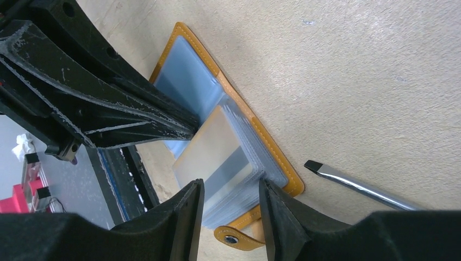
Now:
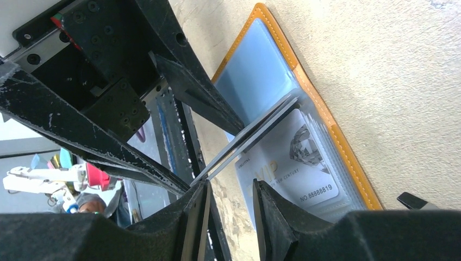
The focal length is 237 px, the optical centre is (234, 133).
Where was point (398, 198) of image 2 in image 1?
[305, 165]
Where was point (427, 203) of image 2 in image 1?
[322, 165]
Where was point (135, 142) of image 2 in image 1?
[64, 167]
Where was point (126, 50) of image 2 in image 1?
hidden
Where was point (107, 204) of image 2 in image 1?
hidden
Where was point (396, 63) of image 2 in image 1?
[289, 64]
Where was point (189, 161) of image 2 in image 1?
[131, 174]
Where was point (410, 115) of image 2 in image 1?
[303, 102]
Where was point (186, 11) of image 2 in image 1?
[110, 26]
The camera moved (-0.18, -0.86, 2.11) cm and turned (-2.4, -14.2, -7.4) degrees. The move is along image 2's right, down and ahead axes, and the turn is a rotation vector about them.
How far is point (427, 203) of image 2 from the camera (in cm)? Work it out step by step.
Match in image 1: (322, 165)
Lens distortion: small
Corrected for the turn = (322, 165) rotated by (2.4, 14.2, 7.4) degrees = (391, 175)
Shift in x = 391 - 427 = -36 px
Pixels from centre = 391 - 234 = 157 px
Depth = (focal length · move right - pixels from centre · move ahead) / shift = (237 · (-0.18) - 157 · 2.11) / (-36) = (-42.66 - 331.27) / (-36) = -373.93 / (-36) = 10.4 cm
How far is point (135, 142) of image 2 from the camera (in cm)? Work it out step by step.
Match in image 1: (64, 167)
Lens distortion: small
Corrected for the turn = (64, 167) rotated by (2.4, 14.2, 7.4) degrees = (139, 137)
Shift in y = 137 - 142 = -5 px, too small to triangulate
Estimated depth ≈ 55.6 cm
